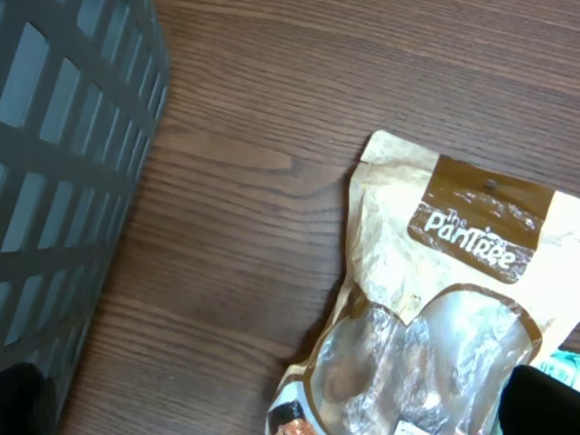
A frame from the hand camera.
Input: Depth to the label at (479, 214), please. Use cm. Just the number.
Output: 26.2
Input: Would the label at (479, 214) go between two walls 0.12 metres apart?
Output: Yes.
